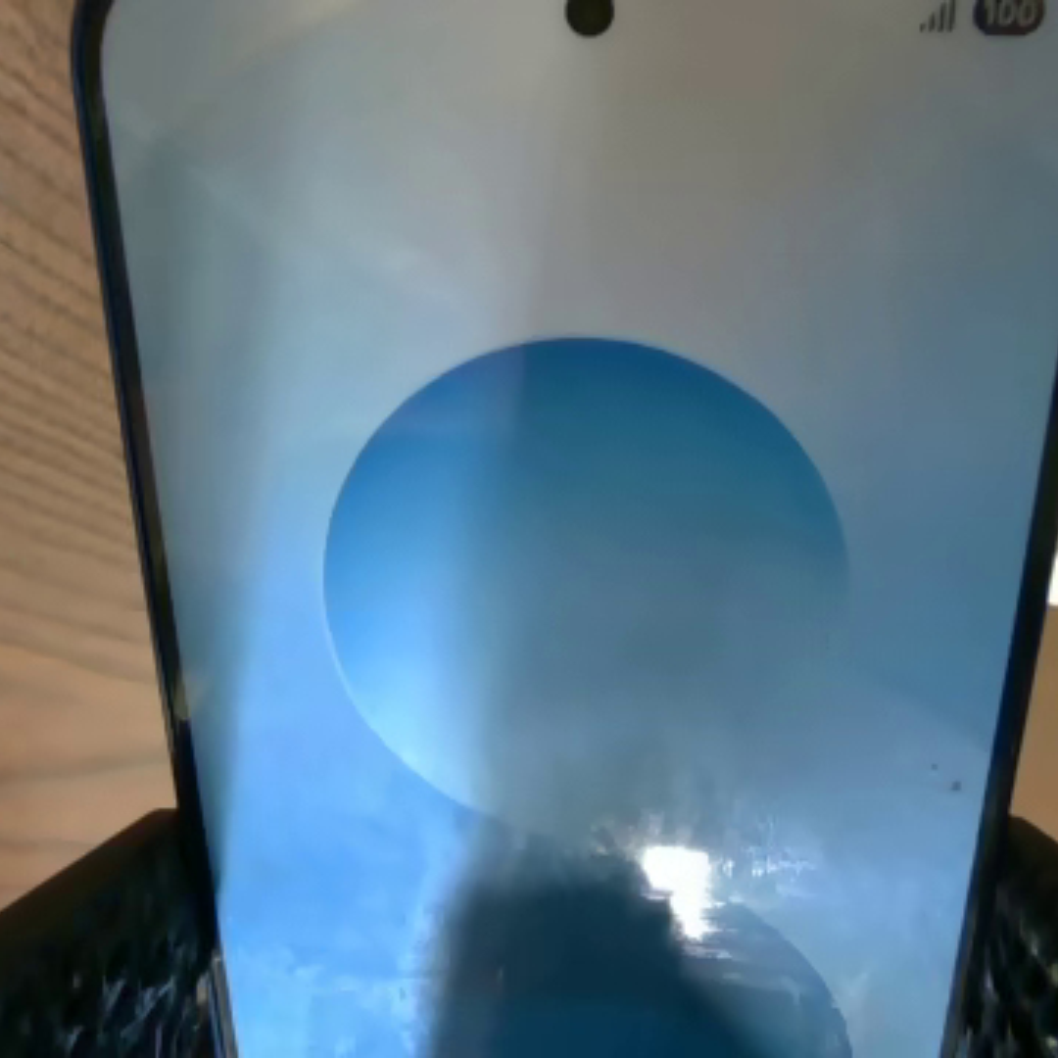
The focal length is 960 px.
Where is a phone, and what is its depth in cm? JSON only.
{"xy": [601, 280], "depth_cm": 7.2}
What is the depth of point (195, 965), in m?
0.093
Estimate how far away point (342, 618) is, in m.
0.081
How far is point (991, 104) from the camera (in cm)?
6.6
